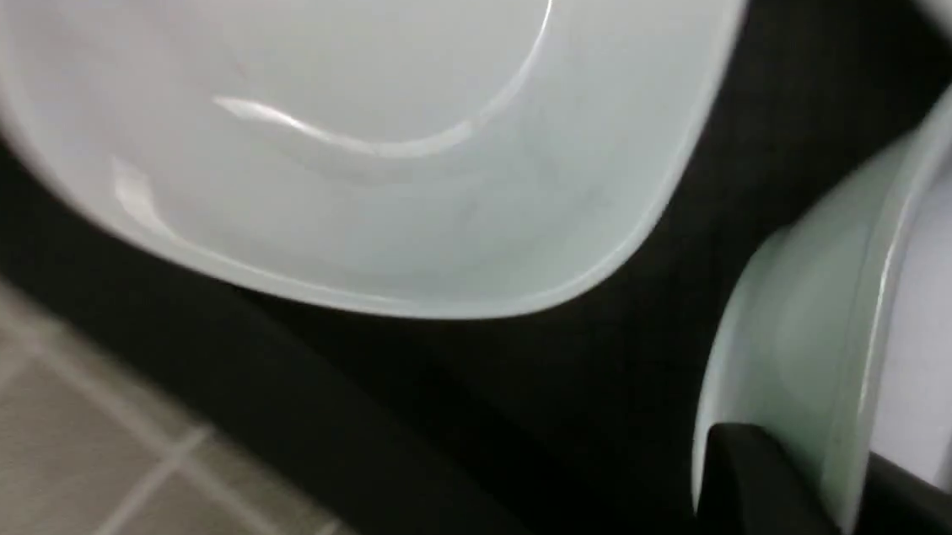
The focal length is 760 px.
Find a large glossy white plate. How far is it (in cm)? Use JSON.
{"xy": [386, 139], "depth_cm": 15.5}
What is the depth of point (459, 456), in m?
0.16
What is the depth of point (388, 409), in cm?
15.5
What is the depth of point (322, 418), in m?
0.15
